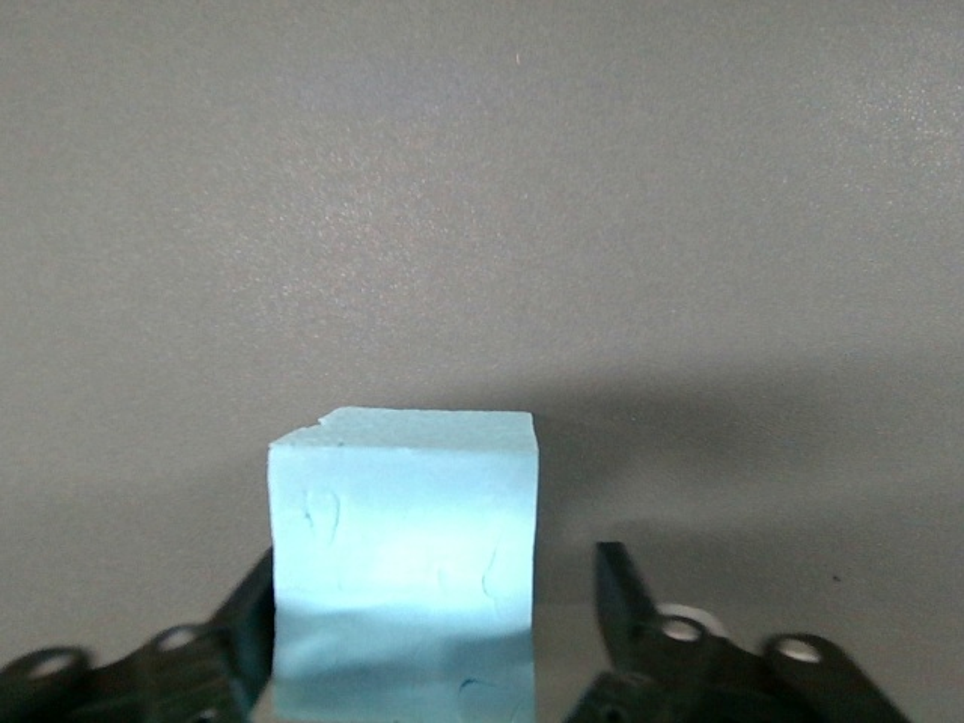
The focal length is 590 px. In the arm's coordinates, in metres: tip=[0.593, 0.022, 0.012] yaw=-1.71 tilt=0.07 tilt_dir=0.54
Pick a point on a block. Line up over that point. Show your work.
Block: at (404, 544)
Spot straight below the gripper: (450, 588)
Offset right in the picture ≈ -0.002 m
Offset up in the picture ≈ 0.029 m
Picture right, in the arm's axes = (cos(yaw), sin(yaw)) = (cos(-1.71), sin(-1.71)) = (-0.139, -0.990)
Picture up, in the arm's axes = (-sin(yaw), cos(yaw)) = (0.990, -0.139)
Move = offset right × picture right + offset up × picture up = -0.002 × (-0.139, -0.990) + 0.029 × (0.990, -0.139) = (0.029, -0.002) m
New position = tip + move = (0.593, 0.022) + (0.029, -0.002) = (0.622, 0.020) m
Length of the move = √(0.029² + (-0.002)²) = 0.029 m
Lined up already (within 0.02 m)? 0.029 ≥ 0.02, so no
